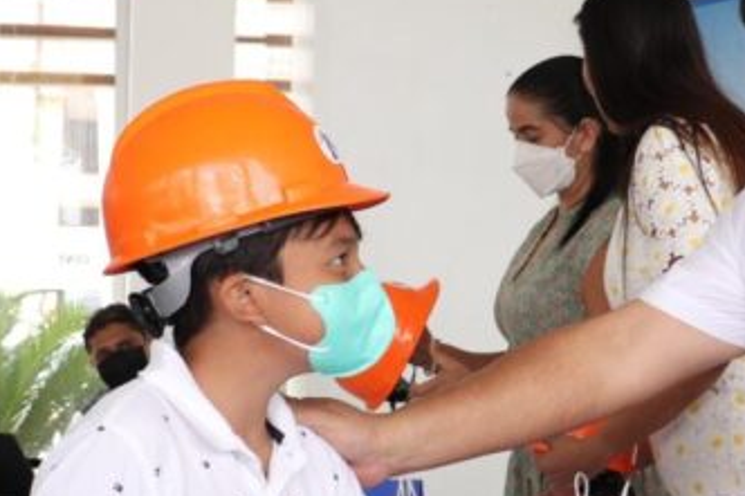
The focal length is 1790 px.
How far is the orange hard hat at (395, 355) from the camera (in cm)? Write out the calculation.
Edge pixels: (434, 278), (371, 409)
Actual size ≈ 20.3 cm
Apparent size = √((434 - 371)² + (409 - 278)²) = 145 px
Distance from the camera = focal length × actual size / apparent size = 1790 × 20.3 / 145 = 250.6 cm
